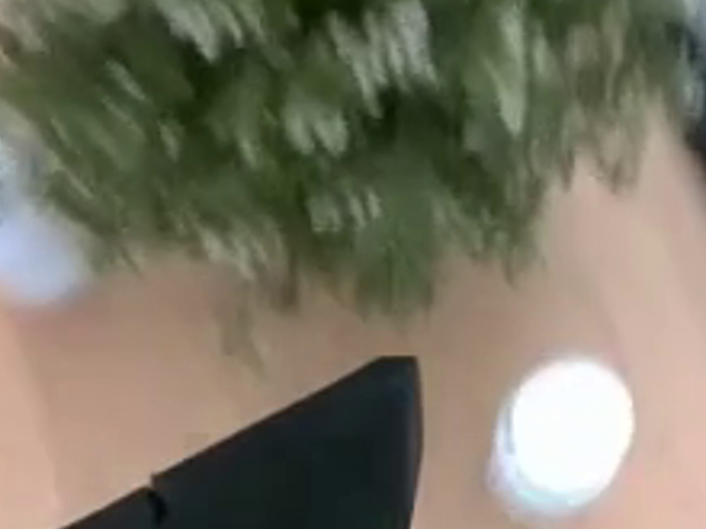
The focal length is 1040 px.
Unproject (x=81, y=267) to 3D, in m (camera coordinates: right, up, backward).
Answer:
(-0.089, -0.001, -0.391)

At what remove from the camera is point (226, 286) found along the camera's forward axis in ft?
1.27

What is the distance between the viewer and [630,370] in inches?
14.46

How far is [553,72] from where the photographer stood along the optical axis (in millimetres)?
228

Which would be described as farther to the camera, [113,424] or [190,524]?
[113,424]

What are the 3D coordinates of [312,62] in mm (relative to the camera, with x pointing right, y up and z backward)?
(-7, 39, -210)

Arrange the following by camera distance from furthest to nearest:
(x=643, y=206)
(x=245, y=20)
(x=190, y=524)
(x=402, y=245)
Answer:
1. (x=643, y=206)
2. (x=402, y=245)
3. (x=245, y=20)
4. (x=190, y=524)

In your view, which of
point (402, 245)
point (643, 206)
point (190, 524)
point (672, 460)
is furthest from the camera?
point (643, 206)

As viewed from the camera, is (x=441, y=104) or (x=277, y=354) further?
(x=277, y=354)

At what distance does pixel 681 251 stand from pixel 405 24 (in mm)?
217

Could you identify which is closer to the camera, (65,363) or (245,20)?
(245,20)

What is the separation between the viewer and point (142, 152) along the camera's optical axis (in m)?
0.23

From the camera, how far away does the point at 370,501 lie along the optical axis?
9.3cm

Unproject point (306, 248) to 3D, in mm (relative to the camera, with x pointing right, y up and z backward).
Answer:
(-9, 4, -249)

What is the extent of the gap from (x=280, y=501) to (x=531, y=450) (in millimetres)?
239

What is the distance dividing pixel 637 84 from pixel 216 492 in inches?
7.71

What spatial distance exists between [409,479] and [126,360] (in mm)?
287

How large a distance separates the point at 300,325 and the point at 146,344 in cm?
5.1

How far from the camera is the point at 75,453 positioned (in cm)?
37.1

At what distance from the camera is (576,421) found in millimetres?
305

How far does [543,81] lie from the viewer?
0.742 ft

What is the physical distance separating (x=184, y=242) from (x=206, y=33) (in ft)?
0.20

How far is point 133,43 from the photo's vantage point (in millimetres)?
220
